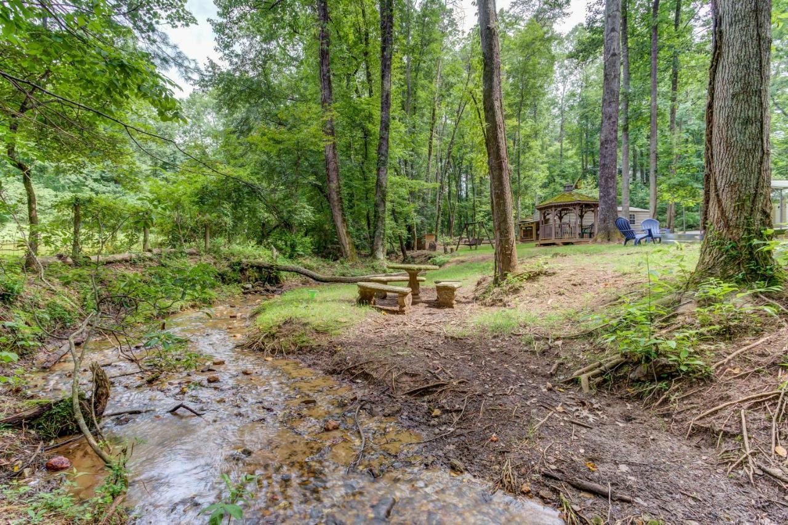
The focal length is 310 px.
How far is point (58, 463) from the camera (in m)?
2.230
